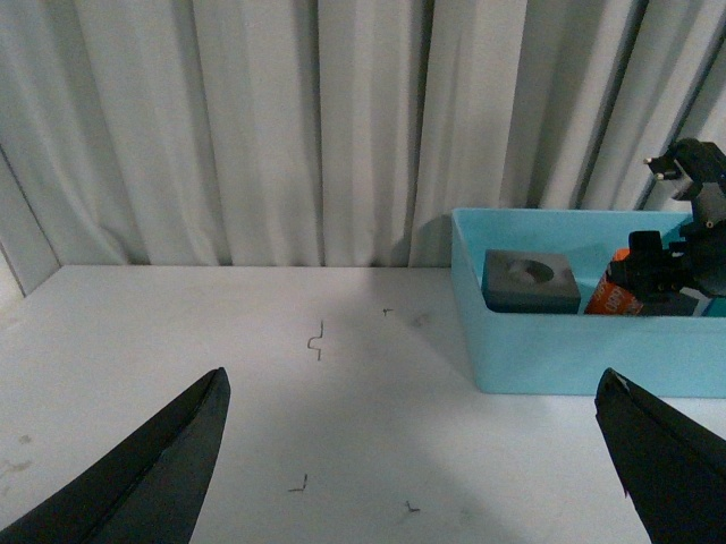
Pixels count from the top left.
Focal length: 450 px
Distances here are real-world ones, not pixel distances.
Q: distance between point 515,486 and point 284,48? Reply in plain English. My estimate is 0.495 m.
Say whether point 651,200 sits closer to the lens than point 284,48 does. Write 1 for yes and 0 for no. 0
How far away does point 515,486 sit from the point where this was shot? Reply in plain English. The camera is 0.364 m from point 515,486.
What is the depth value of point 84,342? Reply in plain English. 0.518 m from the camera.
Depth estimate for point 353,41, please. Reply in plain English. It's 0.485 m away.
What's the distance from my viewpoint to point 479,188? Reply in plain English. That's 0.584 m.
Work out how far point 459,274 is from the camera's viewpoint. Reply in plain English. That's 0.535 m.
